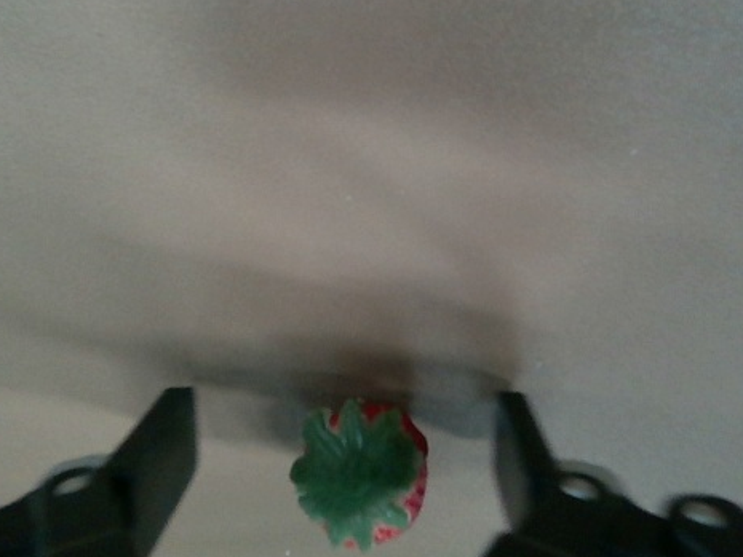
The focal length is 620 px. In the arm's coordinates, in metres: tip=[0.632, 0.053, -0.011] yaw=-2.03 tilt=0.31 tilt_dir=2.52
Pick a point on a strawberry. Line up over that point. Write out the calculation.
Strawberry: pixel (360, 471)
Where the gripper would land: (350, 412)
Offset right in the image ~ 0.005 m
Offset up in the image ~ 0.007 m, after correcting for the viewing angle (in raw pixels, the point is below the landing spot)
Image right, in the arm's axes = (cos(yaw), sin(yaw)) = (cos(-2.03), sin(-2.03)) = (-0.443, -0.896)
Image up, in the arm's axes = (-sin(yaw), cos(yaw)) = (0.896, -0.443)
Move = offset right * image right + offset up * image up = 0.005 * (-0.443, -0.896) + 0.007 * (0.896, -0.443) = (0.004, -0.008) m
New position = tip + move = (0.632, 0.053) + (0.004, -0.008) = (0.636, 0.045) m
Distance to move = sqrt(0.004**2 + (-0.008)**2) = 0.009 m
Lined up before moving (within 0.02 m)? 0.009 < 0.02, so yes
